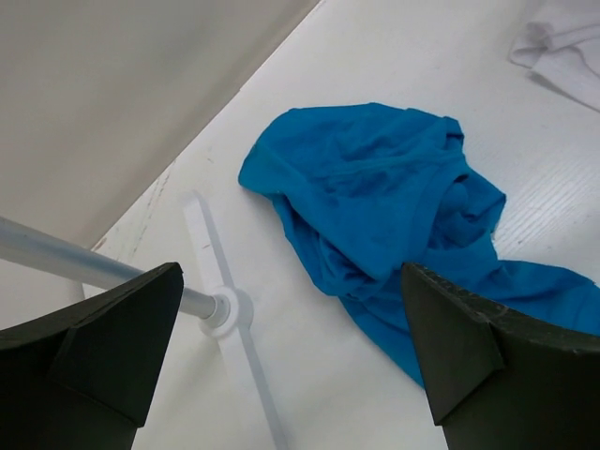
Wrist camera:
Depth-wise, the spot at pixel (541, 52) or the spot at pixel (52, 376): which comes first?
Answer:
The spot at pixel (52, 376)
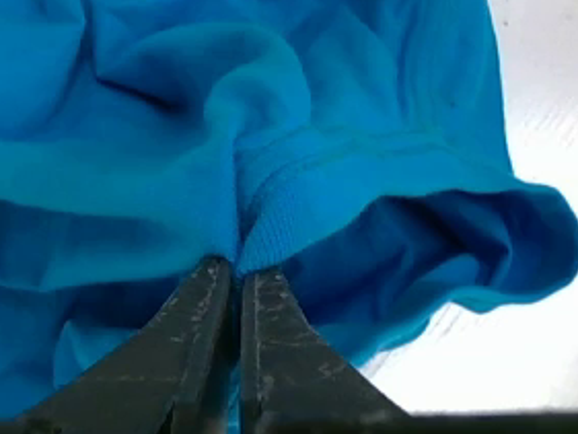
Depth-wise, the spot at pixel (576, 297) or the spot at pixel (165, 391): which comes first?
Answer:
The spot at pixel (165, 391)
